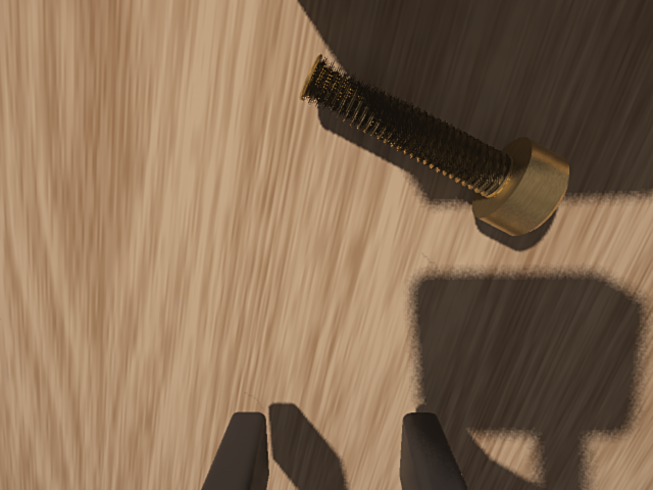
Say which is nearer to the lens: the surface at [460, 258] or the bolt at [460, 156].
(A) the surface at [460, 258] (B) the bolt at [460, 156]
(B)
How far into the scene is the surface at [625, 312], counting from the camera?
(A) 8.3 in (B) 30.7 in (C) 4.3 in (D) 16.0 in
(C)
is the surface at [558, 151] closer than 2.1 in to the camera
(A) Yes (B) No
(B)
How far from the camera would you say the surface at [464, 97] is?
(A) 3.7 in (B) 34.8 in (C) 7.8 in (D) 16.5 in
(A)
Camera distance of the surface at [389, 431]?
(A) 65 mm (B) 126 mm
(B)
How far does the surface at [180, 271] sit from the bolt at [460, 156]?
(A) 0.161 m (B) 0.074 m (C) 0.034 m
(B)
